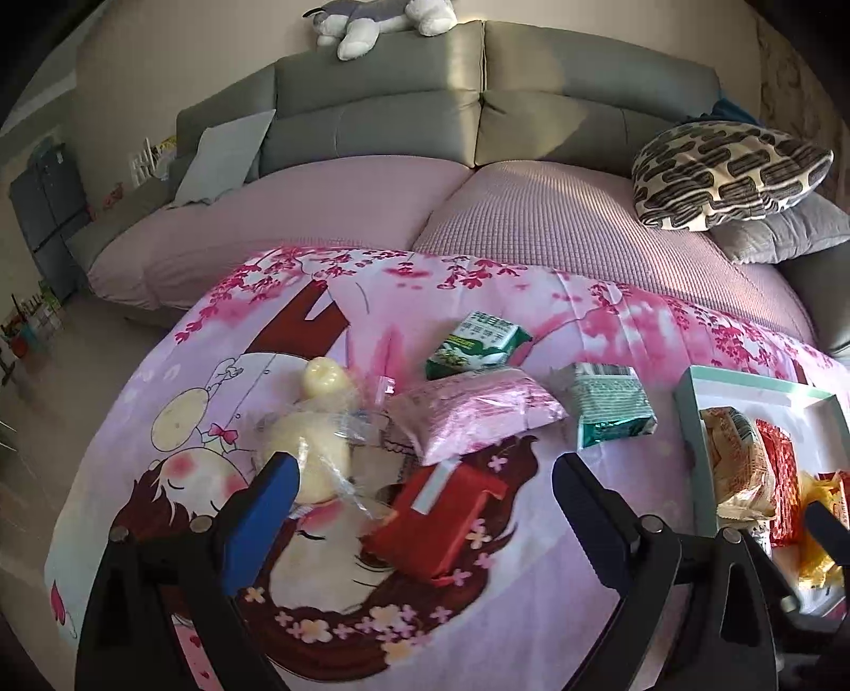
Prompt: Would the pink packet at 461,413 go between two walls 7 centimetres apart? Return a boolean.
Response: True

